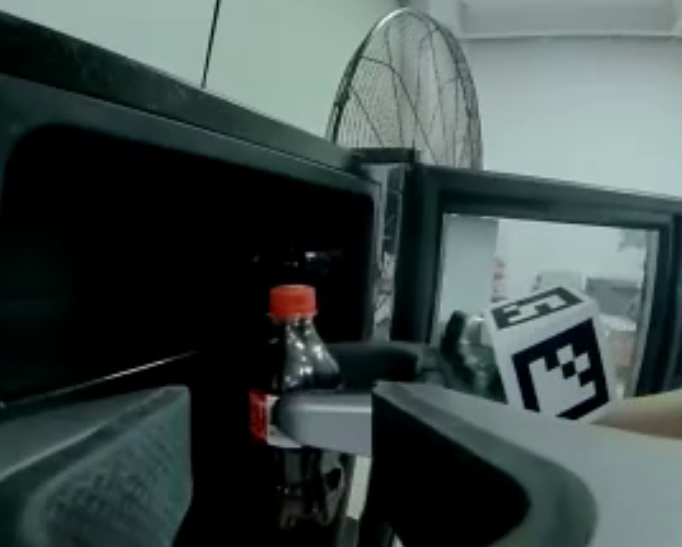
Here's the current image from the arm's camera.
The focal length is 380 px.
**Distance of the bottle at (291, 380) from the lens? Roughly is fine. Don't use digits.**
Nine inches

**What's the extra depth of the spot at pixel (561, 260) beyond the spot at pixel (34, 433)? Roughly is fine. Don't use digits.**
Thirteen inches

**does the spot at pixel (194, 125) sit further than 4 inches away from the lens
(Y/N)**
Y

**Hey, which is nearer the camera, the spot at pixel (484, 319) or the spot at pixel (629, 87)?**
The spot at pixel (484, 319)

**Is the spot at pixel (568, 123) less than 200 inches from the camera? (Y/N)**
Y

**Using depth, how far is the bottle at (291, 380) from the spot at pixel (484, 319)? Roughly is fine. Don't use digits.**
Five inches

**Camera distance of the spot at pixel (535, 131)? Roughly is fine. Don't use digits.**
One hundred twenty-two inches

